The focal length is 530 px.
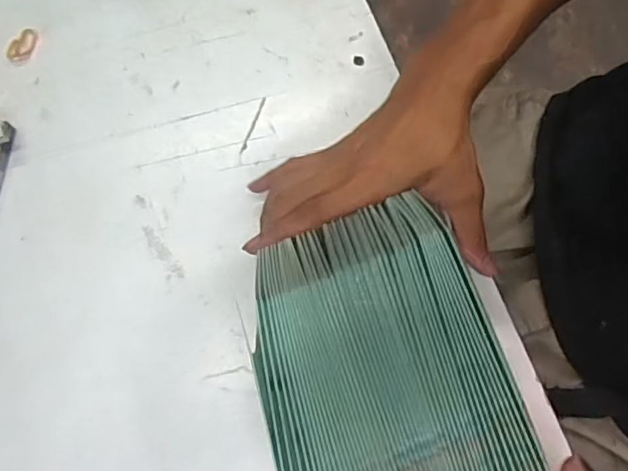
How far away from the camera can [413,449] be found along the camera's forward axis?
288 mm

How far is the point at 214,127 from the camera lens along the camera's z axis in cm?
43.9

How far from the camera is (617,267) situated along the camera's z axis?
1.372 ft

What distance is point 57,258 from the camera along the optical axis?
42.0 cm

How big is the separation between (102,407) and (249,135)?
23.5 centimetres

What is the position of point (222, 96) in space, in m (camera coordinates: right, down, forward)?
(-0.076, -0.116, 0.445)

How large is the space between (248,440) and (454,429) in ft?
0.534

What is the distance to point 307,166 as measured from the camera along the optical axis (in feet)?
1.211

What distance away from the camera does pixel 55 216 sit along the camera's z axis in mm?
428

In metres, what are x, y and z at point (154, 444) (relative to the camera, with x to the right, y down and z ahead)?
(-0.114, 0.150, 0.381)

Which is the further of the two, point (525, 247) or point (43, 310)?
point (525, 247)

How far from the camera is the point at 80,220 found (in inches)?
16.80

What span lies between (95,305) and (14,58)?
22.9cm

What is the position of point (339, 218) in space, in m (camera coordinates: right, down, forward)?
(0.015, -0.010, 0.320)

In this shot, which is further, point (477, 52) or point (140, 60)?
point (140, 60)

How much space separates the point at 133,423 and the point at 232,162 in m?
0.211

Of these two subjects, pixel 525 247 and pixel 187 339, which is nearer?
pixel 187 339

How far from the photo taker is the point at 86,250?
422 mm

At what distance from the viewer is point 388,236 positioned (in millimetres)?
312

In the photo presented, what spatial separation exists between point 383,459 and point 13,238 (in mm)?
330

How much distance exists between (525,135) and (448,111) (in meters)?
0.166

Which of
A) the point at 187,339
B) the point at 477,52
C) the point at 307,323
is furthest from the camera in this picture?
the point at 187,339

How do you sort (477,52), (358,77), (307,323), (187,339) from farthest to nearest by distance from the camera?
(358,77) → (187,339) → (477,52) → (307,323)
